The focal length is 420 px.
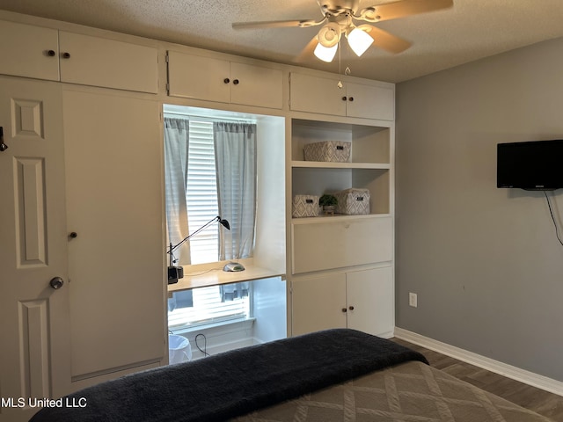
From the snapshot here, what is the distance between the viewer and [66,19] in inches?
91.1

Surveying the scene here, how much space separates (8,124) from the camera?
2.19 m

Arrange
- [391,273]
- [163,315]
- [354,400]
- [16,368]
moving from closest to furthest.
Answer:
[354,400]
[16,368]
[163,315]
[391,273]

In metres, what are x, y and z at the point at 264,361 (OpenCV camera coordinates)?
(-0.07, 0.65, 1.83)

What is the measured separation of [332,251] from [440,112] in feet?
4.67

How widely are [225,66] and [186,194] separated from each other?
1.00 meters

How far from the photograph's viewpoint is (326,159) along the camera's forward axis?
11.4ft

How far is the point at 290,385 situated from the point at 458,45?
2424 mm

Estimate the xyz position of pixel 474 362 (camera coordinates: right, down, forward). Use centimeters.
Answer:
(149, 117, 326)

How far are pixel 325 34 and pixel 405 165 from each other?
7.16 feet

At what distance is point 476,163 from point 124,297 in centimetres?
265

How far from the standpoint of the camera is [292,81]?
316 centimetres

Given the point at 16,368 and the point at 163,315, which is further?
the point at 163,315

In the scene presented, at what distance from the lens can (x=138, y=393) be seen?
5.15ft

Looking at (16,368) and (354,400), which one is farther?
(16,368)

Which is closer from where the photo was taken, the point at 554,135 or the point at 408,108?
the point at 554,135

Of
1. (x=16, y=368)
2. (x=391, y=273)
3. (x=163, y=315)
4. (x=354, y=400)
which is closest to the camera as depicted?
(x=354, y=400)

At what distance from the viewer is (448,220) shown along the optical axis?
11.2 feet

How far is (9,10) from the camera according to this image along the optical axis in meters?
2.18

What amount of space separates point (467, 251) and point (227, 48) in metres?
2.33

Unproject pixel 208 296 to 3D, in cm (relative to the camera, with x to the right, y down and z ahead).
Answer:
(-59, 70, 344)

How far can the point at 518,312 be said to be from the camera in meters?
2.97

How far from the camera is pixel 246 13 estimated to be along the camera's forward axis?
2271mm
